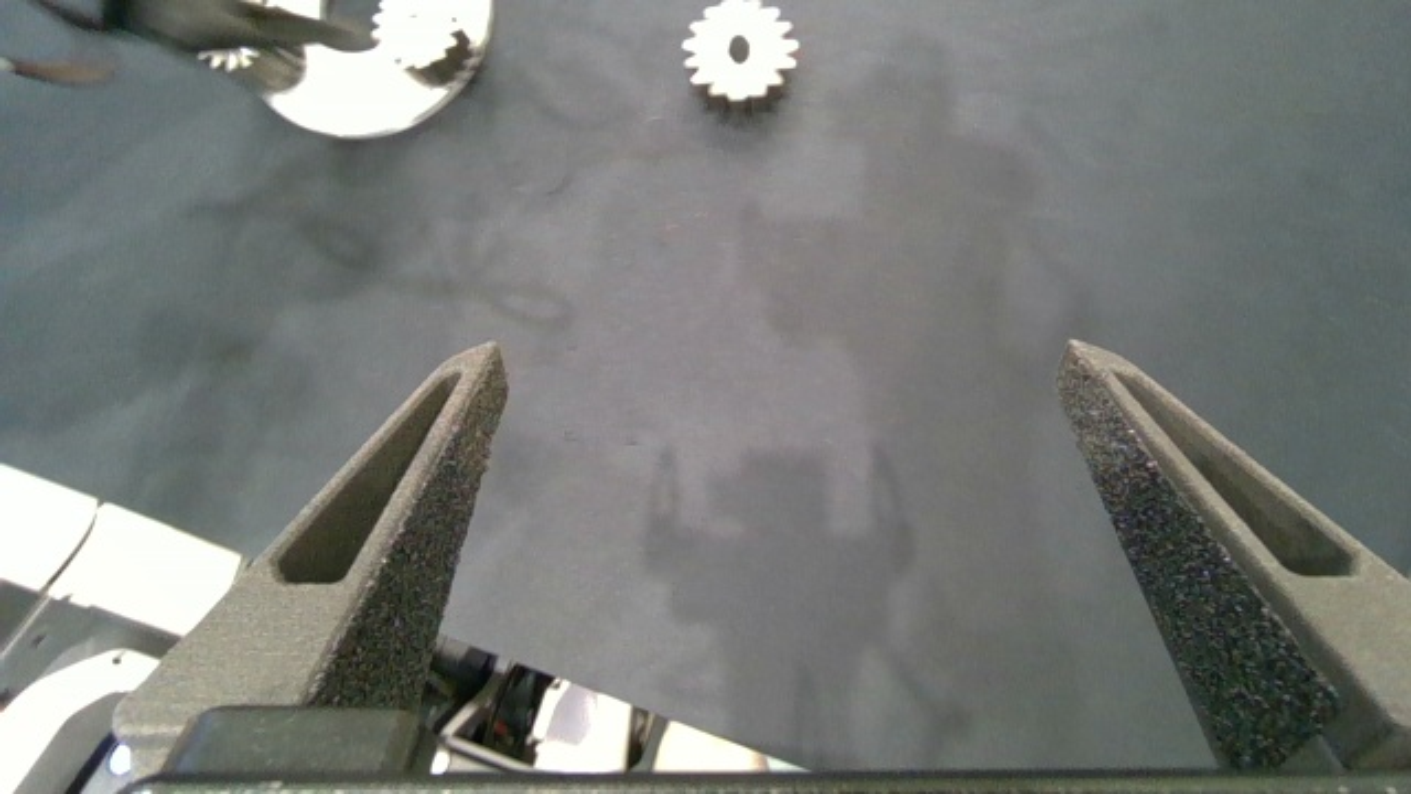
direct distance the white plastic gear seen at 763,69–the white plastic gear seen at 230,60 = 26.3cm.
